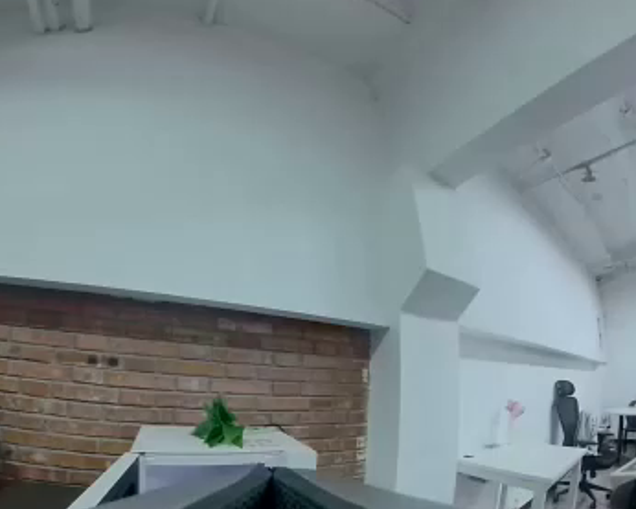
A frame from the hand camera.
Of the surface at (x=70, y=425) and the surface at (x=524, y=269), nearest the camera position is the surface at (x=70, y=425).
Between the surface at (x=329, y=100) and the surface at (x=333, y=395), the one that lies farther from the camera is the surface at (x=329, y=100).
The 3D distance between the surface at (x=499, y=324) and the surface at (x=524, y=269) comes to 941 millimeters.
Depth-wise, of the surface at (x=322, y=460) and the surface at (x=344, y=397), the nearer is the surface at (x=322, y=460).
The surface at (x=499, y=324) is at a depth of 1771 millimeters.
